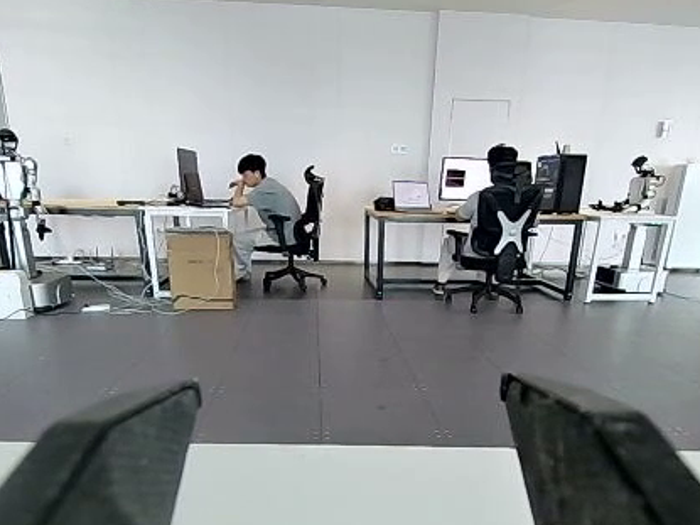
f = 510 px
Distance to point <323, 466> exceeds distance to point <91, 470> by how much? [inches]
Around 12.9 inches
What's the depth of point <68, 438> in this frame? [inches]
Around 2.6 inches
quick check: point <287, 512> or point <108, 444> closer to cam?
Point <108, 444>
